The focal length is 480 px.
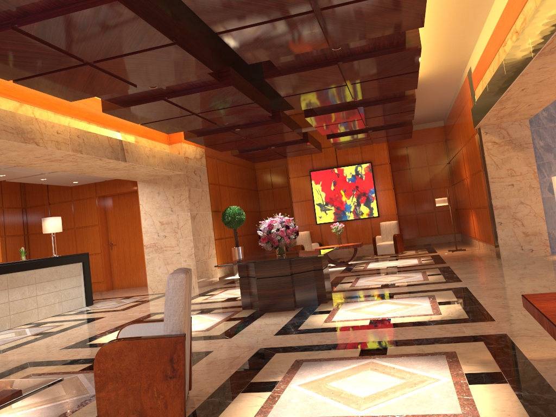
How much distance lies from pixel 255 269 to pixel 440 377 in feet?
12.6

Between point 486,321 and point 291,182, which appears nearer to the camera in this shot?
point 486,321

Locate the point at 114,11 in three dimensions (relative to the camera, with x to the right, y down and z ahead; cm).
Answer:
(-147, -160, 433)

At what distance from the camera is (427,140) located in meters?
16.8

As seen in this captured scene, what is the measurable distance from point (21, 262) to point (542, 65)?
347 inches

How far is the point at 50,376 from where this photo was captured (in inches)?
187

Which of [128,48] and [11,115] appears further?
[11,115]

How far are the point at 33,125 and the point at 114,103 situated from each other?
1.19 metres

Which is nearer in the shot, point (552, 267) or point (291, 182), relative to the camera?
point (552, 267)

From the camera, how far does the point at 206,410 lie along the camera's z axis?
3.27 meters

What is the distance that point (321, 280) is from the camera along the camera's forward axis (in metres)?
7.06

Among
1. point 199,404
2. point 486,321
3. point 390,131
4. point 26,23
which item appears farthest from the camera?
point 390,131

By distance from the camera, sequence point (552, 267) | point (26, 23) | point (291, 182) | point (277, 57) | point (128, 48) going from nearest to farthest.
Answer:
point (26, 23) → point (128, 48) → point (277, 57) → point (552, 267) → point (291, 182)

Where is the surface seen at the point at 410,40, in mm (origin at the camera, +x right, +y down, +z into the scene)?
(1744, -1956, 6347)

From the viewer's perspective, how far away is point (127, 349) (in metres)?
2.98

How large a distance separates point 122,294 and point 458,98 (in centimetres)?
988

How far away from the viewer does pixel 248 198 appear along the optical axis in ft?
55.8

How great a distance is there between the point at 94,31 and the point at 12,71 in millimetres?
1428

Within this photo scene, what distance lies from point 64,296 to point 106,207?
4.54 metres

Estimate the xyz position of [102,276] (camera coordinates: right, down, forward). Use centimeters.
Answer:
(-491, 244, 1344)

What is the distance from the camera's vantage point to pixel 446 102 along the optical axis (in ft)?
45.5

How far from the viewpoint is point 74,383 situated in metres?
4.37

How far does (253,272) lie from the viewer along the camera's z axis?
23.5ft
